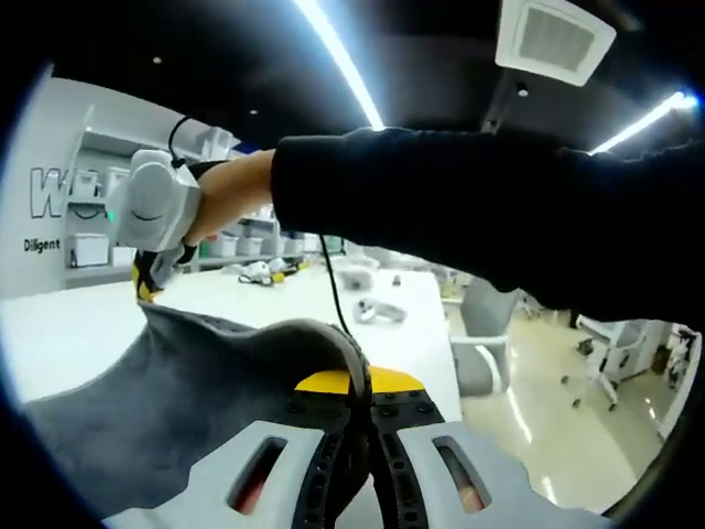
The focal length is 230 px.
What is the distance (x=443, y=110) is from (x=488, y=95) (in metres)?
0.769

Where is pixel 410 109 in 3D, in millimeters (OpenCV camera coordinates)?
(779, -2223, 2770)

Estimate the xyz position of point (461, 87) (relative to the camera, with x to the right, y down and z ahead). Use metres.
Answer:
(1.295, -2.178, 2.050)

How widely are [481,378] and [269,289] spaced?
2.730ft

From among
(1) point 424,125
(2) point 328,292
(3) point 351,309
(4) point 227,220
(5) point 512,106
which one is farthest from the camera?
(1) point 424,125

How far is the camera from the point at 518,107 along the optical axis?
6.631 feet

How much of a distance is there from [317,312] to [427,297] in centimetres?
43.7

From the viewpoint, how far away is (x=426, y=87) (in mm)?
2198

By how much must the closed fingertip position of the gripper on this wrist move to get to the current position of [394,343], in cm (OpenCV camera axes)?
(7.4, 9.7, 28.8)

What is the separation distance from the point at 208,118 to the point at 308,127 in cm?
159.4

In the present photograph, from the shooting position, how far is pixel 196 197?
152 mm

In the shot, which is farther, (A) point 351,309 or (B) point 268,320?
(A) point 351,309

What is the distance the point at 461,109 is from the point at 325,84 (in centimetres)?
190.6

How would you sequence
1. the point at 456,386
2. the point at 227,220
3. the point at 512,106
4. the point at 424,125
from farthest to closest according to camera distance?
1. the point at 424,125
2. the point at 512,106
3. the point at 456,386
4. the point at 227,220

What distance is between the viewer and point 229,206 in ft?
0.561

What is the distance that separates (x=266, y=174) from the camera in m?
0.164

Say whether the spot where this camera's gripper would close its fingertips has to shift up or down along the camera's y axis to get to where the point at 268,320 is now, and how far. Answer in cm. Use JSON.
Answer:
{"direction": "down", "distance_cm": 7.4}

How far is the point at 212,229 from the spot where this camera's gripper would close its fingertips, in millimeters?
161

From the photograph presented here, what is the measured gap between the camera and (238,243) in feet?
9.543

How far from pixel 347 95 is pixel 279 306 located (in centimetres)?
302.9

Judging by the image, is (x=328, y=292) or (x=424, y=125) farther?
(x=424, y=125)

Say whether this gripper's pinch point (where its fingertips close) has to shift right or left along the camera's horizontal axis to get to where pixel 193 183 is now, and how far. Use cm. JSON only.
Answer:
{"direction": "left", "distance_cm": 13.0}

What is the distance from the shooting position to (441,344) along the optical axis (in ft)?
1.330

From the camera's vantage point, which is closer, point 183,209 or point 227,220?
point 183,209

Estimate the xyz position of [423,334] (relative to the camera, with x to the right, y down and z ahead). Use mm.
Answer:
(141, 149, 460)

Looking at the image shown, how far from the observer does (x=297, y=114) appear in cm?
278.5

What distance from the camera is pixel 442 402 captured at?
232 mm
